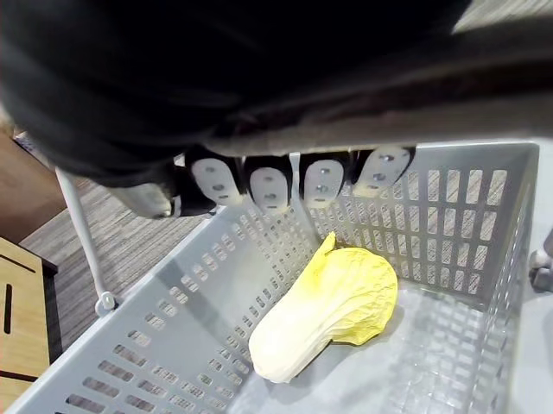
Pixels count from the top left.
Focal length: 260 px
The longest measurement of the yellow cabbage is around 6.6 in.
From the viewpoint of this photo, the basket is 8.2 in away.
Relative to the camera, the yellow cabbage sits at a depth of 10.6 in.
